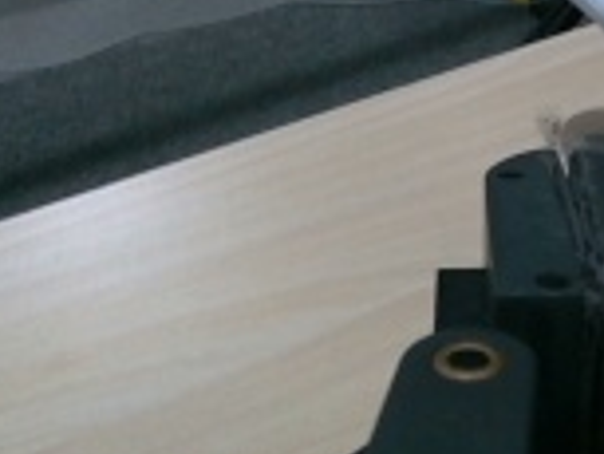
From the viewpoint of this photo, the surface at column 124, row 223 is 0.386 m away.
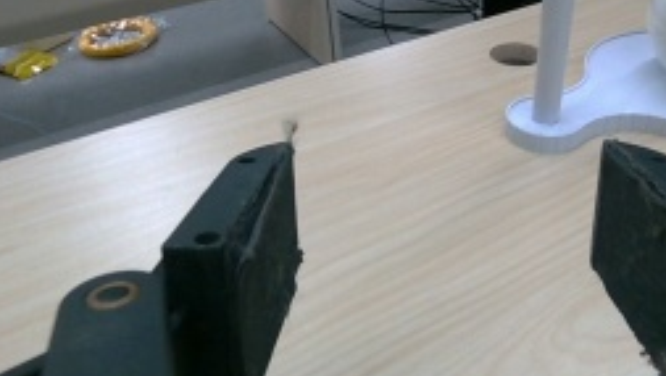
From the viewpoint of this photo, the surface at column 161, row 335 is 0.065 m away.
